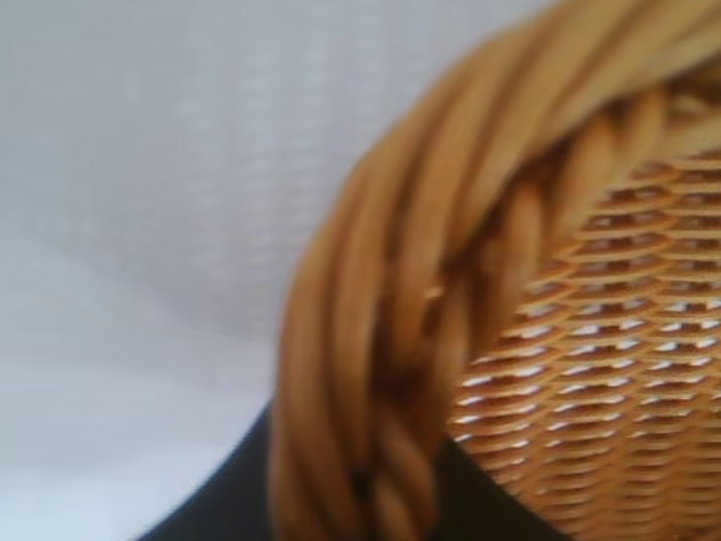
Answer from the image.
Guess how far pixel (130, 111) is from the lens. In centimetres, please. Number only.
19.2

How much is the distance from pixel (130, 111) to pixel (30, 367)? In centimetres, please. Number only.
7.8

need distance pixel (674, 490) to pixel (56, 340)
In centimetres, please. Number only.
17.0

